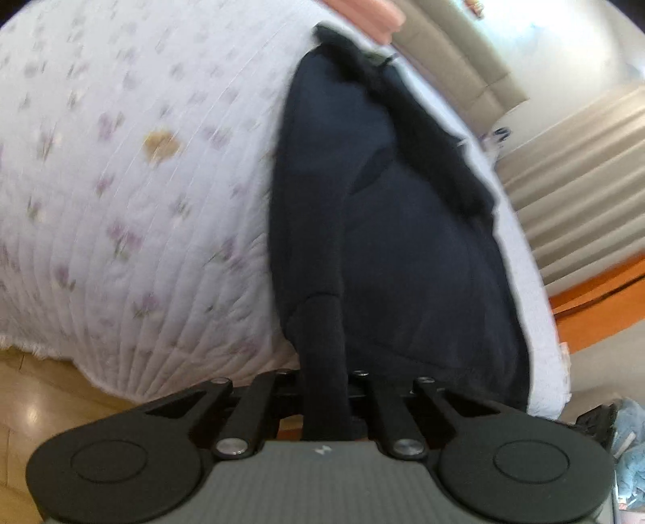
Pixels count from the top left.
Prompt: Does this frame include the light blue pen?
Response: No

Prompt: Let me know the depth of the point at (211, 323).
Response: Approx. 14.8 cm

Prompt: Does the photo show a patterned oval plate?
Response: No

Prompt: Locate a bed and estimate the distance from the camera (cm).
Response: (120, 181), 11.5 cm

